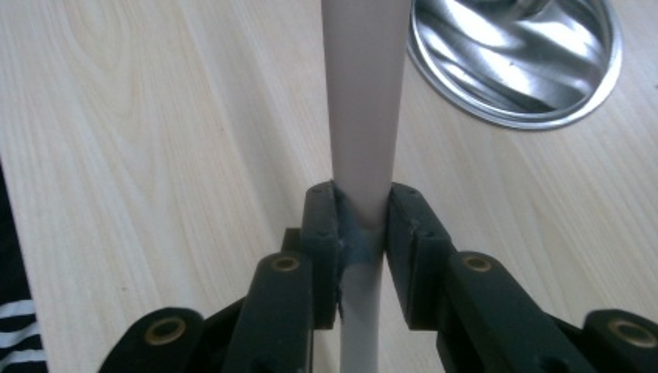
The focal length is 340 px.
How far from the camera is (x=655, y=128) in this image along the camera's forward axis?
0.211m

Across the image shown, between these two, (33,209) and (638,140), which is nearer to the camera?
(33,209)

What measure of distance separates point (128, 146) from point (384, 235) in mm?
150

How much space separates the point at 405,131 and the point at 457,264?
0.442 ft

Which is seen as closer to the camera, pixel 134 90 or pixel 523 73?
pixel 134 90

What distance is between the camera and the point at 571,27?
215 mm

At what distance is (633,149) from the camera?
206 millimetres

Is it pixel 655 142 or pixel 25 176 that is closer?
pixel 25 176

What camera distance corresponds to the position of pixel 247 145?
7.21 inches

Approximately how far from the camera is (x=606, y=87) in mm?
210

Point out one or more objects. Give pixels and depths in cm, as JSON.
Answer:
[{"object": "base dish", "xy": [519, 62], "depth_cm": 20.7}, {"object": "handle", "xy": [365, 100], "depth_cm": 7.3}]

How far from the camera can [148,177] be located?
0.572 ft

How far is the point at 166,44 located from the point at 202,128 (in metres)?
0.056

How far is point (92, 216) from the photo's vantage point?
0.549 feet

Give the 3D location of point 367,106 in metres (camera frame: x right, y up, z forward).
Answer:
(0.008, 0.017, 0.074)

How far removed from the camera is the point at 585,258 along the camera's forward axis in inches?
7.36

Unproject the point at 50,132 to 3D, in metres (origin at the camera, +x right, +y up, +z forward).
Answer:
(-0.145, 0.028, 0.175)

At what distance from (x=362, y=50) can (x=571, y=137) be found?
7.77 inches
